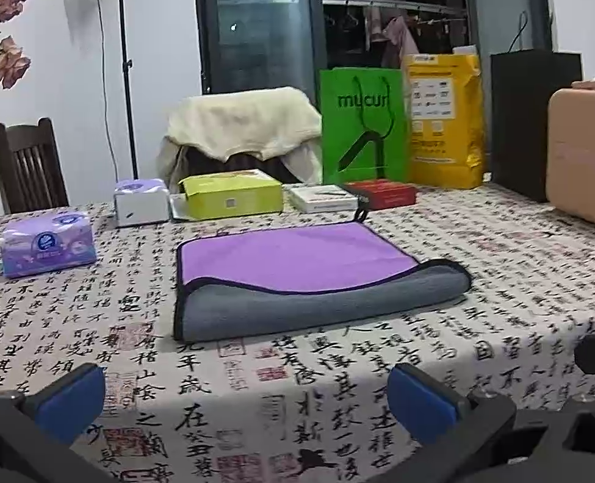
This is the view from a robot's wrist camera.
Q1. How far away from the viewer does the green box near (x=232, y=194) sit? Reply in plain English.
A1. Depth: 79.0 cm.

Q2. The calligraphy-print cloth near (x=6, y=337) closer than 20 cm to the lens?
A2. no

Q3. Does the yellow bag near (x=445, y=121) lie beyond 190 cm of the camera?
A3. no

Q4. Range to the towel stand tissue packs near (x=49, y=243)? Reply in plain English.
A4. About 54.0 cm from the camera.

